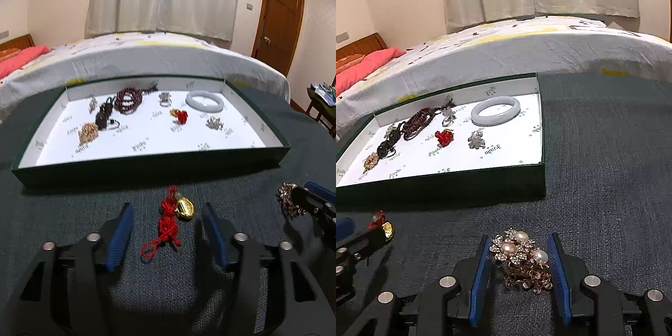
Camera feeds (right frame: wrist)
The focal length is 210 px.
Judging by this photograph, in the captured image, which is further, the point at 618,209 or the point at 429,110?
the point at 429,110

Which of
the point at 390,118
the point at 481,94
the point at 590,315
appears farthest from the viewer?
the point at 390,118

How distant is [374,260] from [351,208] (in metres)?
0.102

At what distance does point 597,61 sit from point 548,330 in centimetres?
50.8

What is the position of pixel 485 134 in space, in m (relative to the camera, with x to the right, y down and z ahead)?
(-0.022, -0.040, 0.250)

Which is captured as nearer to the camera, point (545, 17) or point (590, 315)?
point (590, 315)

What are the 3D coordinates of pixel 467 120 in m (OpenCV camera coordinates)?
(-0.051, -0.066, 0.288)

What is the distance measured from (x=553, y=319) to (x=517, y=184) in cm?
9.8

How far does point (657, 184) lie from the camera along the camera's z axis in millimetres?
145

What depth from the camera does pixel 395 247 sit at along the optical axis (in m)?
0.159

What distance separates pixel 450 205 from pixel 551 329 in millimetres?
127

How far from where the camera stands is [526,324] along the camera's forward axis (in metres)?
0.098

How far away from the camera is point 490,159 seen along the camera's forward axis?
213 millimetres

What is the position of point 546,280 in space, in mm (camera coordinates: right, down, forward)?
(25, 68, 114)

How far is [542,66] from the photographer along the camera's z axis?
0.451 metres

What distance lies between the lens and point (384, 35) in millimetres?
1672

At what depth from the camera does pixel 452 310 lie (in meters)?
0.062

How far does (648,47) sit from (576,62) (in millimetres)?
192

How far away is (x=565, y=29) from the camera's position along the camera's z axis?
468 mm

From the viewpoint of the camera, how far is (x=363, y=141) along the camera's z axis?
1.083ft

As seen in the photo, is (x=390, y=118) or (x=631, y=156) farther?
(x=390, y=118)

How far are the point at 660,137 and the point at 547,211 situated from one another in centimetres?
15.8

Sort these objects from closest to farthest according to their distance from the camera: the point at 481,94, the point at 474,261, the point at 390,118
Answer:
the point at 474,261
the point at 481,94
the point at 390,118
